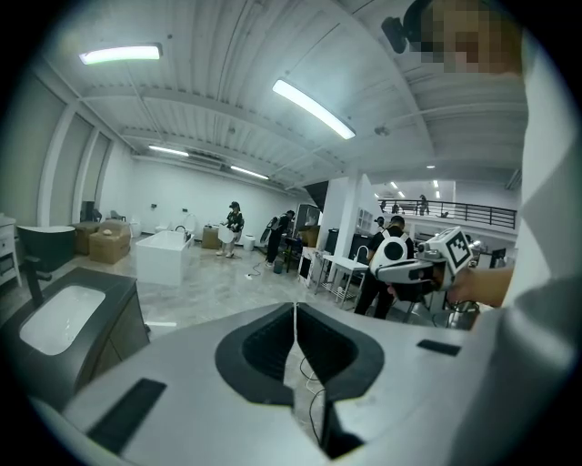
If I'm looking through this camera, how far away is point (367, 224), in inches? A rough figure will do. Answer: Point (367, 224) sits about 176 inches away.
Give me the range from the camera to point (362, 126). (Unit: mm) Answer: Around 1672 millimeters.
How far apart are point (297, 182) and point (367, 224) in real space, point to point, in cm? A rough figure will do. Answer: I'd say 283 centimeters.
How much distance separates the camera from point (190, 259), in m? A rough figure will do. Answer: About 2.76 meters.
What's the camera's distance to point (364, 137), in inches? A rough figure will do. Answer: Around 76 inches.
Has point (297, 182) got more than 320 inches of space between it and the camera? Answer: no
